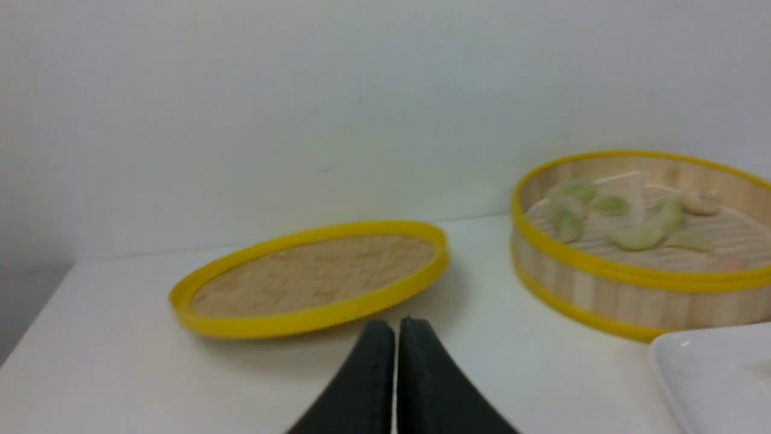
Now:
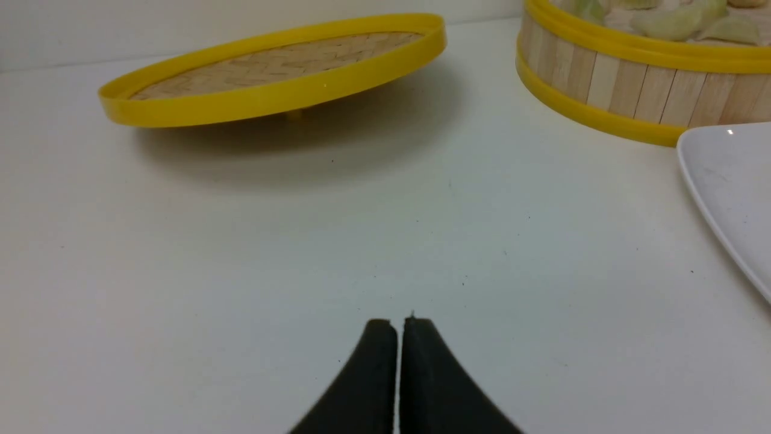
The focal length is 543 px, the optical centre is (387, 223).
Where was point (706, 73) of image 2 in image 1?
[666, 291]
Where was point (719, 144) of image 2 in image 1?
[685, 349]
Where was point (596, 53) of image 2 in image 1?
[575, 268]
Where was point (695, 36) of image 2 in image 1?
[660, 244]
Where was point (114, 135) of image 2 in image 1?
[173, 329]
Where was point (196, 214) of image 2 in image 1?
[243, 410]
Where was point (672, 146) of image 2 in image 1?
[648, 346]
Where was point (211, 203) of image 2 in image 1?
[256, 399]
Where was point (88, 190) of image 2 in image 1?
[152, 384]
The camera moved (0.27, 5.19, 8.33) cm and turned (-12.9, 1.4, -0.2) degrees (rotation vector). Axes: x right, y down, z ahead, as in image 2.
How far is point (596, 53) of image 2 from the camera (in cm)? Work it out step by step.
In image 1: (575, 268)
Lens distortion: small
With the camera's turn undone = (575, 268) rotated by (12.9, -1.4, 0.2) degrees = (561, 146)
Parallax in y = 146 - 53 = 93 px
Pixels from centre = 146 - 223 = -77 px
Depth = (focal length * move down - pixels from centre * move ahead) / parallax = (543 * 5.19 - (-77) * 8.33) / 93 = (2818.17 - (-641.41)) / 93 = 3459.58 / 93 = 37.2 cm
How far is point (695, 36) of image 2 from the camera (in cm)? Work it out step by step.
In image 1: (660, 244)
Lens distortion: small
With the camera's turn undone = (660, 244) rotated by (12.9, -1.4, 0.2) degrees = (648, 122)
Parallax in y = 122 - 36 = 86 px
Pixels from centre = 122 - 223 = -101 px
Depth = (focal length * move down - pixels from centre * move ahead) / parallax = (543 * 5.19 - (-101) * 8.33) / 86 = (2818.17 - (-841.33)) / 86 = 3659.5 / 86 = 42.6 cm
